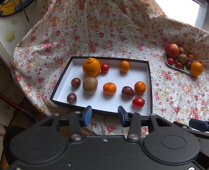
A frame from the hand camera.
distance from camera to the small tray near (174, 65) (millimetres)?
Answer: about 372 millimetres
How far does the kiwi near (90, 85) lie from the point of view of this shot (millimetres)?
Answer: about 306 millimetres
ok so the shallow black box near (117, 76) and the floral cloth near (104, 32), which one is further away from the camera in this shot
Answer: the floral cloth
